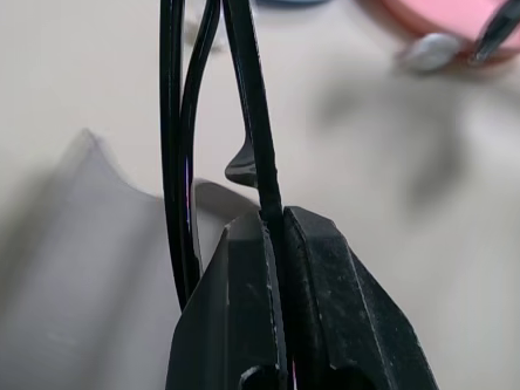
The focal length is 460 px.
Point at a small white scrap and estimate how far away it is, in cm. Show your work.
Location: (437, 48)
Opposite edges: (404, 66), (460, 38)
Span in the image = sqrt((460 - 404)^2 + (66 - 38)^2) = 63 px
Physical span ≈ 5.5 cm
Distance = focal length * physical span / span in the image = 460 * 5.5 / 63 = 40.2 cm
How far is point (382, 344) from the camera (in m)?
0.061
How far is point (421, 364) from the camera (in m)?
0.060
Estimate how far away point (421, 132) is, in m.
0.338
